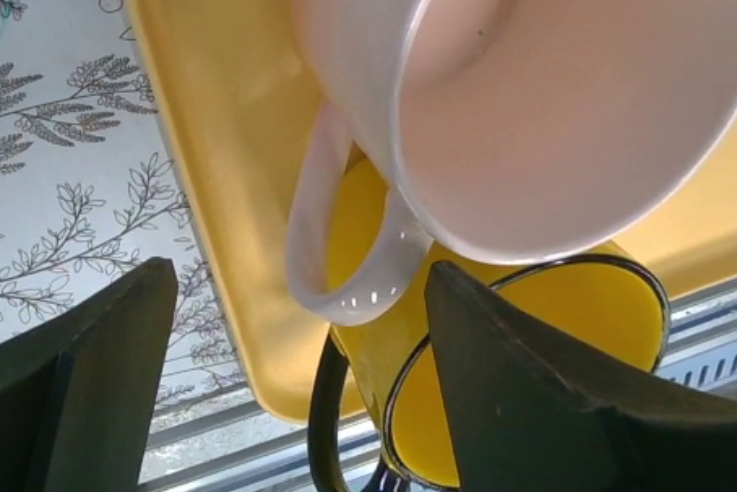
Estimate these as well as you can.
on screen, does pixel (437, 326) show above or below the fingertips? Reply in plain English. Pixel (437, 326) appears below the fingertips in the picture.
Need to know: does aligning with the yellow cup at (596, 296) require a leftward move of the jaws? no
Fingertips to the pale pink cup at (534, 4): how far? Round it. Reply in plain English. Around 11 centimetres to the pale pink cup at (534, 4).
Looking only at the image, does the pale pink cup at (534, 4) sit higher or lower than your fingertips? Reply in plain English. The pale pink cup at (534, 4) is higher in the image.
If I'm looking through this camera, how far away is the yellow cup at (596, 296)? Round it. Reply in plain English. Maybe 17 centimetres.
